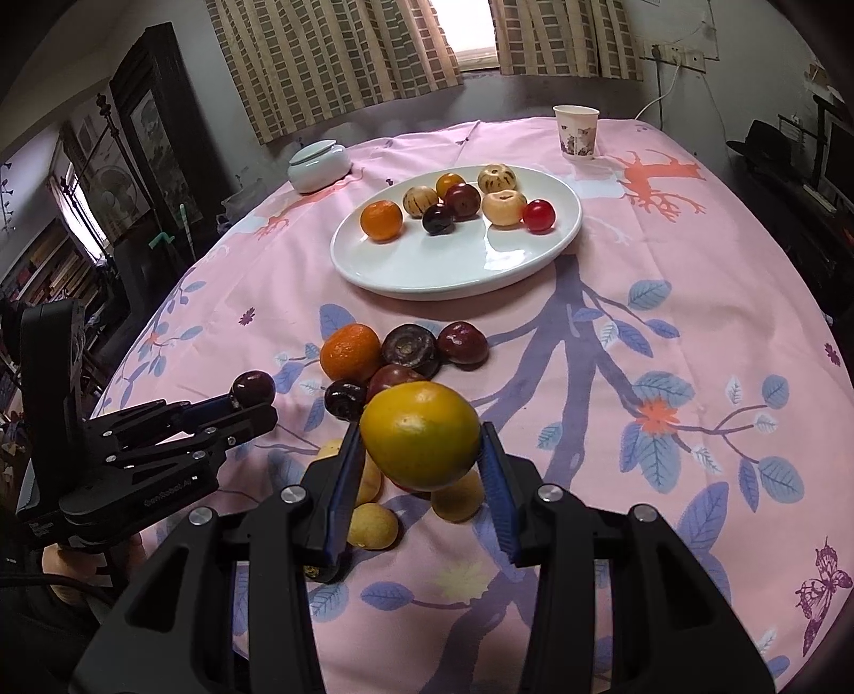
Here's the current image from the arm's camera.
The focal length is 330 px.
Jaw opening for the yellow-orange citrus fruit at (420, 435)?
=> 40 mm
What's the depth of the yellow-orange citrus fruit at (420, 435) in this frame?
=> 103 mm
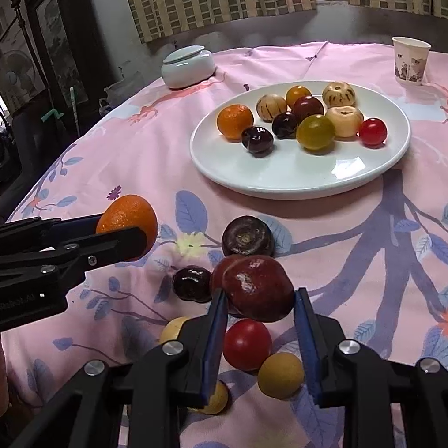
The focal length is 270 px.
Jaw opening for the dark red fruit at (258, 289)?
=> 28 mm
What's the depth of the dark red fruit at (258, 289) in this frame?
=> 111 mm
